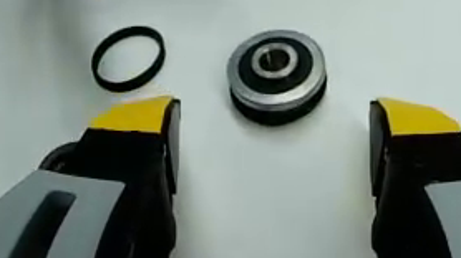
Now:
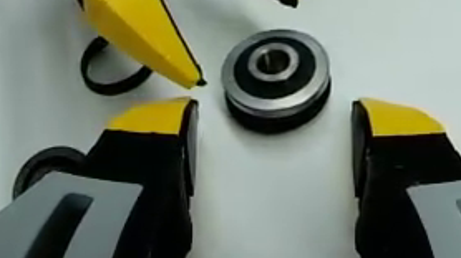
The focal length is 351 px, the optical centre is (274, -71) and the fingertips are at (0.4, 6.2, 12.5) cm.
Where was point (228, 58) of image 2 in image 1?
[232, 57]
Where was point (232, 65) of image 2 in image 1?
[237, 63]
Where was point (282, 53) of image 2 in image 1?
[282, 52]
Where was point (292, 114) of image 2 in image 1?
[291, 108]
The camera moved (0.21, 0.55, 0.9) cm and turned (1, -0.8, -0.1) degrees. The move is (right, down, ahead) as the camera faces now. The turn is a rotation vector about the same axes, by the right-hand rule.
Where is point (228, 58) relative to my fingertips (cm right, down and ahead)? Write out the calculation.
Match in image 1: (232, 57)
Lens distortion: small
With the camera's turn undone = (232, 57) rotated by (-1, 0.8, 0.1) degrees = (236, 64)
Shift in x = 236 - 228 = 8 px, too small to triangulate
Depth ≈ 13.4 cm
Right of the camera ≈ -1.9 cm
Down from the camera ≈ 5.2 cm
Offset = (right, down, depth) - fingertips = (-1.9, 5.2, 13.4) - (0.4, 6.2, 12.5) = (-2.3, -1.0, 0.9) cm
Between the fingers? maybe
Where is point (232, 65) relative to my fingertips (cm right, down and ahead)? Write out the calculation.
Match in image 1: (237, 63)
Lens distortion: small
With the camera's turn undone = (237, 63) rotated by (-1, 0.8, 0.1) degrees = (241, 70)
Shift in x = 241 - 232 = 9 px, too small to triangulate
Depth ≈ 13.1 cm
Right of the camera ≈ -1.6 cm
Down from the camera ≈ 5.4 cm
Offset = (right, down, depth) - fingertips = (-1.6, 5.4, 13.1) - (0.4, 6.2, 12.5) = (-2.0, -0.8, 0.6) cm
Between the fingers? maybe
